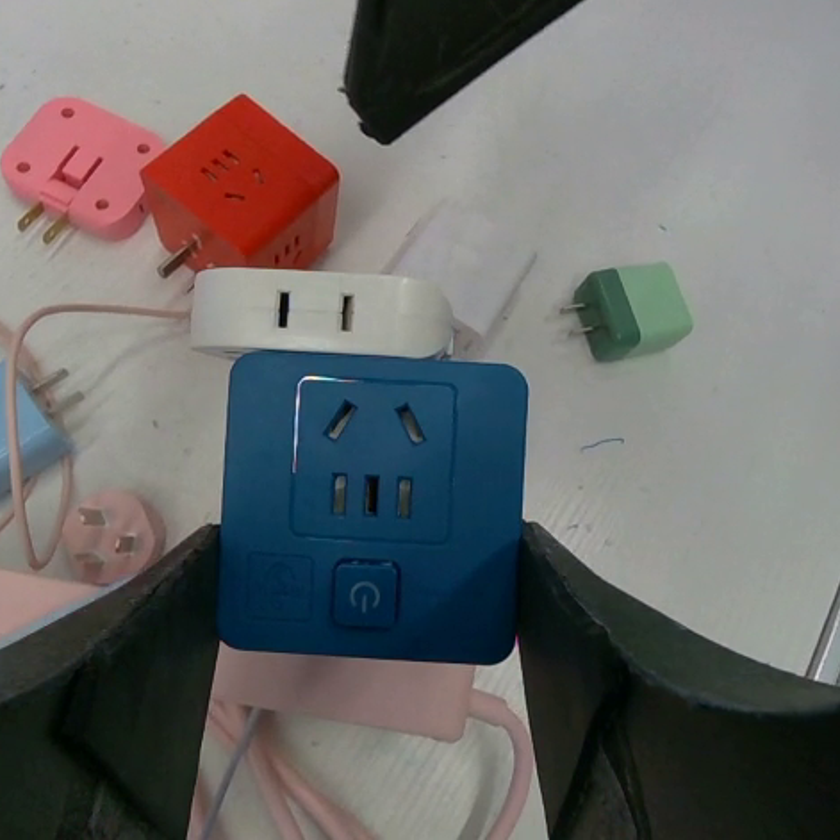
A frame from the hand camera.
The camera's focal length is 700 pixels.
Tell me if the plug @ (375, 469) would slide into a 8.8cm opening without touching the sides. Return a boolean.
true
Next: the pink adapter @ (74, 163) or the plug @ (375, 469), which is closer to the camera?
The plug.
Report the point-to-point distance between the pink adapter @ (74, 163) and the plug @ (375, 469). Measure in centimetres.
Straight line: 27.0cm.
